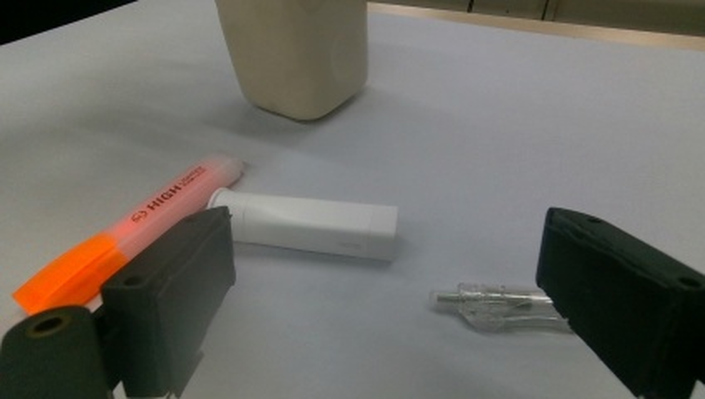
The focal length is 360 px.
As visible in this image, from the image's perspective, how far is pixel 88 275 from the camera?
0.159 m

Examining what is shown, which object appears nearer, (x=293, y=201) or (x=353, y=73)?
(x=293, y=201)

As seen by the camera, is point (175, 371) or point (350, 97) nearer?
point (175, 371)

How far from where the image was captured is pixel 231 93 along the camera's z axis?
11.89 inches

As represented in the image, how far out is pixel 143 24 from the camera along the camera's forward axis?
461mm

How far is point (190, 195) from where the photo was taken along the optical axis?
0.192 m

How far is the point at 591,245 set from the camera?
0.251 ft

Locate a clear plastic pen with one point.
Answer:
(499, 305)

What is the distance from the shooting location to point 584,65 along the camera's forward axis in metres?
0.298

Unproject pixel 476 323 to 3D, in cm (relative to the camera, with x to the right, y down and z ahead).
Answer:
(4.9, 4.9, 14.3)

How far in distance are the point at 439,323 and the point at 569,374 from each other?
47mm

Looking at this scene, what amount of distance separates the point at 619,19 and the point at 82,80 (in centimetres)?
153.1

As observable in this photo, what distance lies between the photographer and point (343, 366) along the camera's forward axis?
135 mm

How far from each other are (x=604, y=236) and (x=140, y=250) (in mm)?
185

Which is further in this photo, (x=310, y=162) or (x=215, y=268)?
(x=310, y=162)

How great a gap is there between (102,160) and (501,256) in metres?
0.256

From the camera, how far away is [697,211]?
0.178 metres

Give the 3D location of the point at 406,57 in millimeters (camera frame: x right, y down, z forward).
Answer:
(50, -130, 332)
